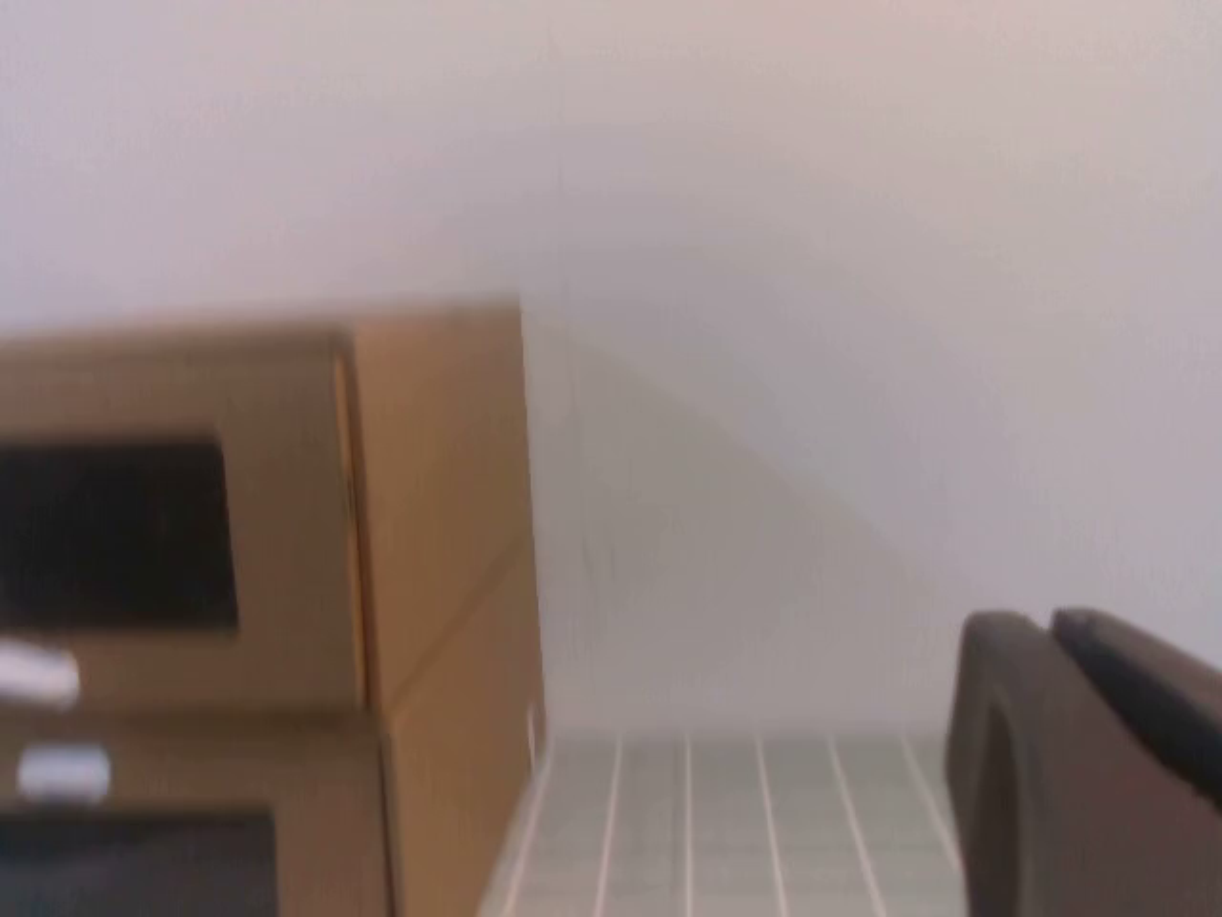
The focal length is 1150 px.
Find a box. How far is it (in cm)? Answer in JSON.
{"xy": [256, 520], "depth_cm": 43.9}
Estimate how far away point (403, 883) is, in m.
0.472
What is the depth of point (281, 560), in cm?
44.0
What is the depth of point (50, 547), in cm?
45.4
